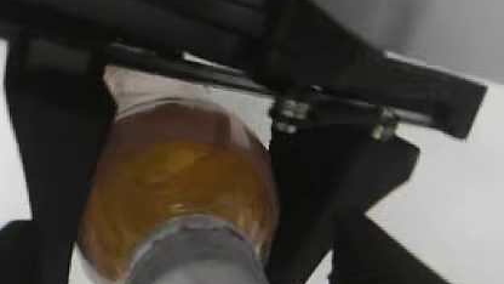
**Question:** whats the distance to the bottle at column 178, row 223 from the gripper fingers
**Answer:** The gap is 1.5cm.

